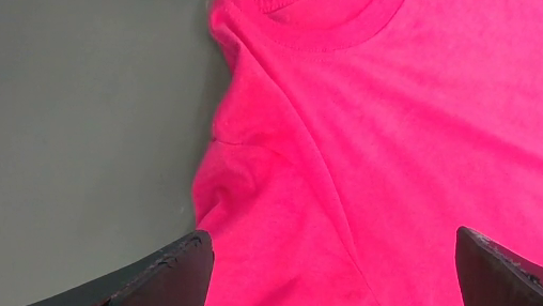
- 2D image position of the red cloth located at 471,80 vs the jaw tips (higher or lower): higher
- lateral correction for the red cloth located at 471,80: right
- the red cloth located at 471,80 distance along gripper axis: 19.5 centimetres
